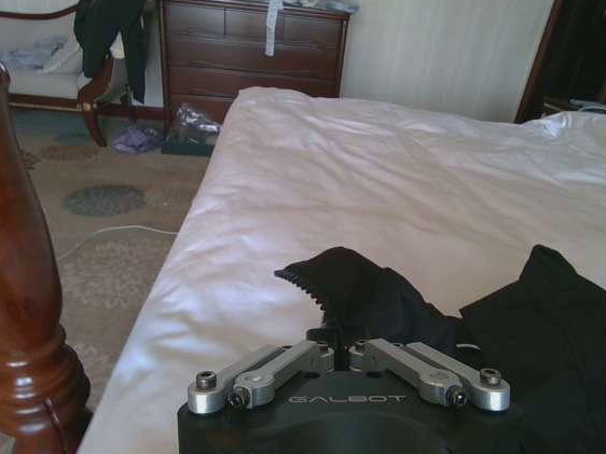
<question>Say whether the reddish-brown pole at (x=13, y=298) sits closer to the lens than the spot at pixel (x=556, y=325) does.
(A) Yes
(B) No</question>
<answer>(B) No</answer>
<question>Which one is closer up, the spot at pixel (x=471, y=241) or the spot at pixel (x=179, y=11)?
(A) the spot at pixel (x=179, y=11)
(B) the spot at pixel (x=471, y=241)</question>
<answer>(B) the spot at pixel (x=471, y=241)</answer>
<question>What distance separates the spot at pixel (x=215, y=271) from the camera?
(A) 0.3 m
(B) 0.5 m</question>
<answer>(B) 0.5 m</answer>
<question>What's the camera's distance to the spot at pixel (x=505, y=91)?
(A) 3.4 m
(B) 6.8 m
(C) 1.7 m
(D) 13.4 m</question>
<answer>(A) 3.4 m</answer>
<question>How far back from the lens is the spot at pixel (x=133, y=74)?
(A) 1.0 m
(B) 1.5 m
(C) 2.4 m
(D) 0.6 m</question>
<answer>(C) 2.4 m</answer>
<question>What's the length of the vector from the reddish-brown pole at (x=13, y=298) to the spot at pixel (x=505, y=91)?
(A) 3.8 m
(B) 1.8 m
(C) 2.6 m
(D) 1.2 m</question>
<answer>(A) 3.8 m</answer>
<question>Camera distance of the spot at pixel (x=283, y=12)?
(A) 1.4 m
(B) 2.7 m</question>
<answer>(B) 2.7 m</answer>
